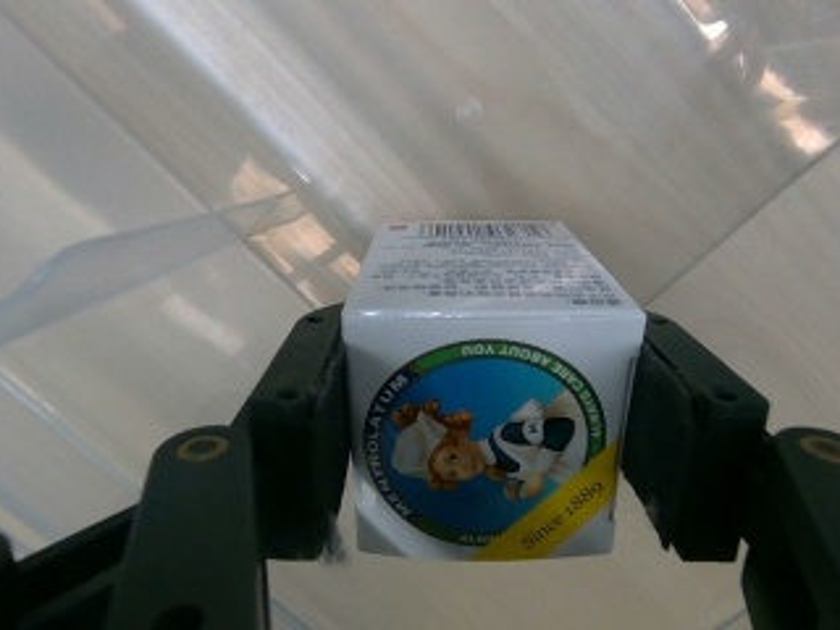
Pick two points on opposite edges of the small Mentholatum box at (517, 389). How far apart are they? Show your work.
Physical size: about 3.9 cm
Opposite edges: (350, 389), (628, 389)
Size in pixels = 628 - 350 = 278 px
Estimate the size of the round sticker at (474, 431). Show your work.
Physical size: about 3.3 cm
Opposite edges: (384, 500), (566, 363)
Size in pixels = sqrt((566 - 384)^2 + (500 - 363)^2) = 228 px
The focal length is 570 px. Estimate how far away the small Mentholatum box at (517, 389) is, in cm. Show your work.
Distance = focal length * physical size / size in pixels = 570 * 3.9 / 278 = 8.0 cm
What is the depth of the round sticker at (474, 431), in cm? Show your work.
Distance = focal length * physical size / size in pixels = 570 * 3.3 / 228 = 8.2 cm
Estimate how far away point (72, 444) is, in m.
0.179
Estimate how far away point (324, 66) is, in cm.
14.5
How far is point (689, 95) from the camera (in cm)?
14.6
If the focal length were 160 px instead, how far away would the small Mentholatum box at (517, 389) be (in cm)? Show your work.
Distance = focal length * physical size / size in pixels = 160 * 3.9 / 278 = 2.2 cm
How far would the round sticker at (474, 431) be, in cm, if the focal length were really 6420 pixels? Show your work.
Distance = focal length * physical size / size in pixels = 6420 * 3.3 / 228 = 92.9 cm
